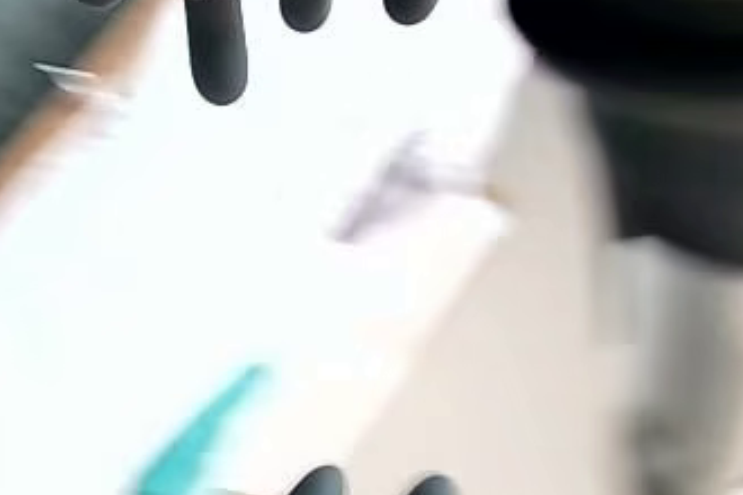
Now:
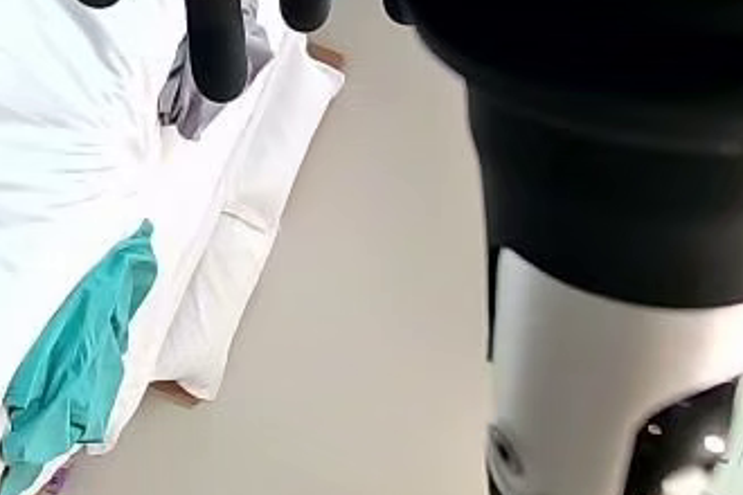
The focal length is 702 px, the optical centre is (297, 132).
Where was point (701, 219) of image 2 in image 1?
on the gripper
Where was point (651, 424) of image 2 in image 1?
on the gripper
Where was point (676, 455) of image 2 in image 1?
on the gripper
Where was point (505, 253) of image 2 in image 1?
on the gripper
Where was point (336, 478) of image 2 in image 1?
out of view
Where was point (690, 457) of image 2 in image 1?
on the gripper
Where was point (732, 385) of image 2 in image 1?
on the gripper
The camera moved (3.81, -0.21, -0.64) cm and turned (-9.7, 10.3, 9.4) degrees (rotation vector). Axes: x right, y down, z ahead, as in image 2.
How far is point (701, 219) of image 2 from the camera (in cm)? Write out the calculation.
Match in image 1: it moves with the camera, so can't triangulate
Estimated depth ≈ 6.3 cm
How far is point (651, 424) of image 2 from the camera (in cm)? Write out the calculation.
Match in image 1: it moves with the camera, so can't triangulate
Estimated depth ≈ 7.6 cm
